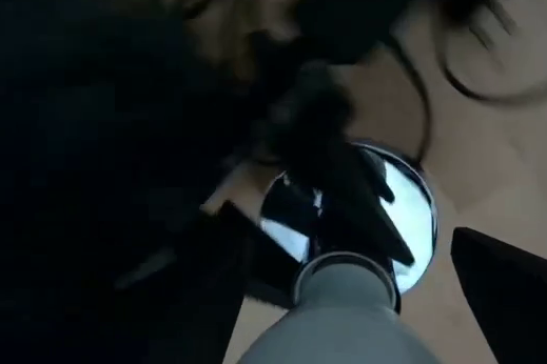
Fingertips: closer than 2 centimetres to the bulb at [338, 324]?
no
